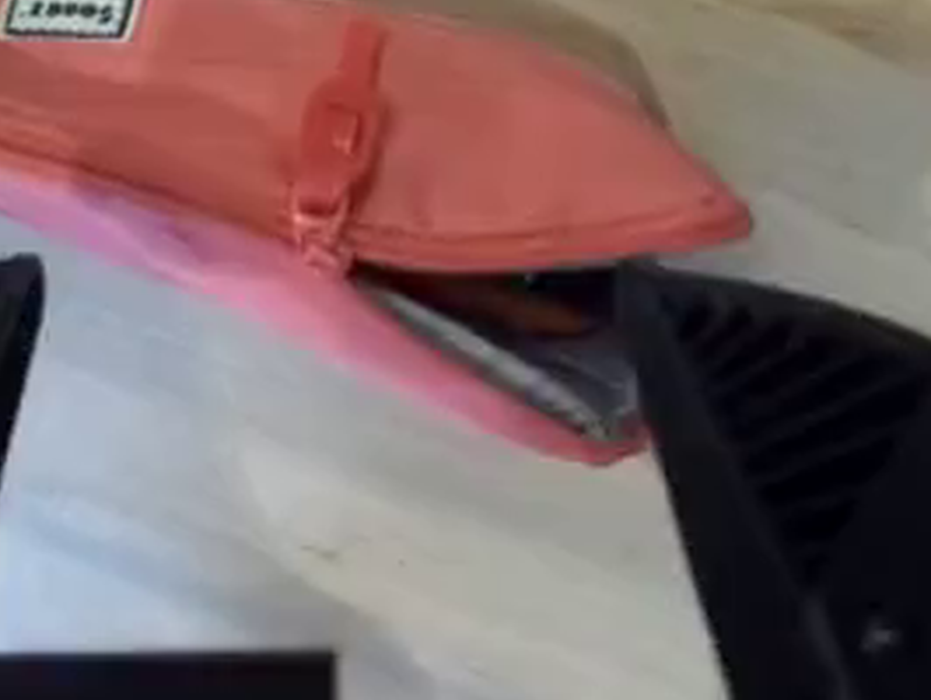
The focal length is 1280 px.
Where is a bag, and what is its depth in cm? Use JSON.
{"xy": [351, 162], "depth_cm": 28.4}
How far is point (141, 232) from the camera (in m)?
0.292
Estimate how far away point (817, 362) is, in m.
0.151
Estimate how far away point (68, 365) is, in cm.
40.9
